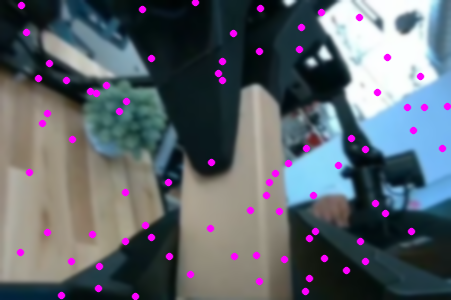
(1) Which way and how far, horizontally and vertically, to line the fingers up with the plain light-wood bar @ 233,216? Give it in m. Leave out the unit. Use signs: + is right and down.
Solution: -0.005, -0.014
